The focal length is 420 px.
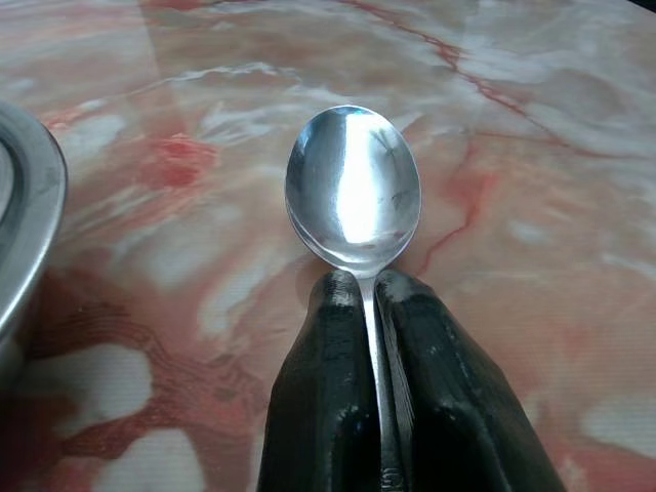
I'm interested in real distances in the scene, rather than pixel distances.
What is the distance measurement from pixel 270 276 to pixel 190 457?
0.181 feet

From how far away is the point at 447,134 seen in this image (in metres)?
0.199

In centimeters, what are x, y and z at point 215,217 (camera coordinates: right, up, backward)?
(-4.1, 0.8, -15.5)

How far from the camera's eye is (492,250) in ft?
0.459

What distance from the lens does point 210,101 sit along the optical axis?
0.226 meters

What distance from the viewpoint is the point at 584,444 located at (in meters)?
0.095

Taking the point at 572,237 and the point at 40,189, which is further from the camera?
the point at 572,237

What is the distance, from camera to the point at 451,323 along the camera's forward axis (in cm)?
7.3

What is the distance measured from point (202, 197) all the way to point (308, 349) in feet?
0.364

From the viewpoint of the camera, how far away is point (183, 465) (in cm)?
9.2

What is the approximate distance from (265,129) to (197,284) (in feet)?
0.328

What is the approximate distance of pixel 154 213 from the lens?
15.8 cm

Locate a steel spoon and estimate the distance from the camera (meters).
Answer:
[355, 191], 0.128 meters

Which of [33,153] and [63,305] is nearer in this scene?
[33,153]

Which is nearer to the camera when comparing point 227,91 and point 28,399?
point 28,399

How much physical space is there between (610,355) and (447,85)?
0.580 feet

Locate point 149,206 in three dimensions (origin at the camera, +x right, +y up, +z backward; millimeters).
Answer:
(-69, 12, -162)

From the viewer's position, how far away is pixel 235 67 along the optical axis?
0.263 m
